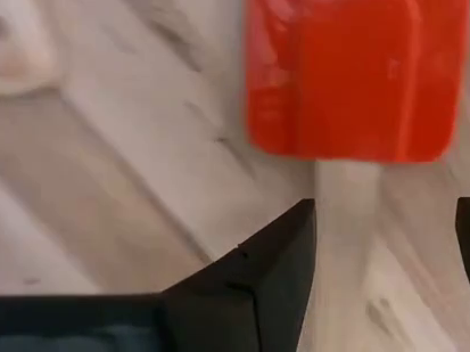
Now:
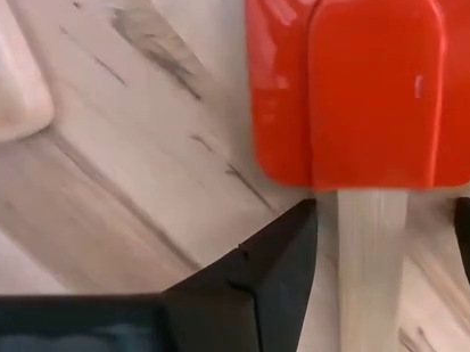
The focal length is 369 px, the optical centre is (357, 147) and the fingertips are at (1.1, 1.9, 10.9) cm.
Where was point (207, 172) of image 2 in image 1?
[199, 139]
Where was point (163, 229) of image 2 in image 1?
[155, 193]
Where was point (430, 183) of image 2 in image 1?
[399, 158]
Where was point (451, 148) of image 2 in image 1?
[419, 128]
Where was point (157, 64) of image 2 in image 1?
[160, 35]
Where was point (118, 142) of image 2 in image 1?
[118, 105]
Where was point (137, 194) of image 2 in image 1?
[132, 157]
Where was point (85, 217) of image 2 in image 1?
[83, 177]
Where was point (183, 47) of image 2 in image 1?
[186, 21]
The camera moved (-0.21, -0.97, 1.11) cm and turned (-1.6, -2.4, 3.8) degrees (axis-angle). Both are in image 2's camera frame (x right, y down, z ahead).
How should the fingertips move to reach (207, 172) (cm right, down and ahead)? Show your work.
Match in image 1: (199, 139)
Lens distortion: small
With the camera's turn undone = (199, 139) rotated by (1.6, 2.4, -3.8) degrees = (216, 139)
Disparity in y = 139 - 172 = -33 px
Pixels from centre = 139 - 147 = -8 px
Depth = (focal length × move down - pixels from centre × move ahead) / disparity = (369 × (-0.97) - (-8) × 1.11) / (-33) = (-357.93 - (-8.88)) / (-33) = -349.05 / (-33) = 10.6 cm
Right of the camera = (x - centre x) × depth / focal length = (207 - 357) × 10.6 / 369 = -4.3 cm
Down from the camera = (y - centre y) × depth / focal length = (172 - 147) × 10.6 / 369 = 0.7 cm
Offset = (right, down, depth) - fingertips = (-4.3, 0.7, 10.6) - (1.1, 1.9, 10.9) = (-5.4, -1.2, -0.3) cm
Would closing now pinch that exact spot? no
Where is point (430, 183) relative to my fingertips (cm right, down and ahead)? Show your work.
Match in image 1: (399, 158)
Lens distortion: small
With the camera's turn undone = (399, 158) rotated by (1.6, 2.4, -3.8) degrees = (415, 144)
Disparity in y = 144 - 183 = -39 px
Pixels from centre = 144 - 147 = -3 px
Depth = (focal length × move down - pixels from centre × move ahead) / disparity = (369 × (-0.97) - (-3) × 1.11) / (-39) = (-357.93 - (-3.33)) / (-39) = -354.6 / (-39) = 9.1 cm
Right of the camera = (x - centre x) × depth / focal length = (430 - 357) × 9.1 / 369 = 1.8 cm
Down from the camera = (y - centre y) × depth / focal length = (183 - 147) × 9.1 / 369 = 0.9 cm
Offset = (right, down, depth) - fingertips = (1.8, 0.9, 9.1) - (1.1, 1.9, 10.9) = (0.7, -1.0, -1.8) cm
Would closing now pinch that exact spot? maybe
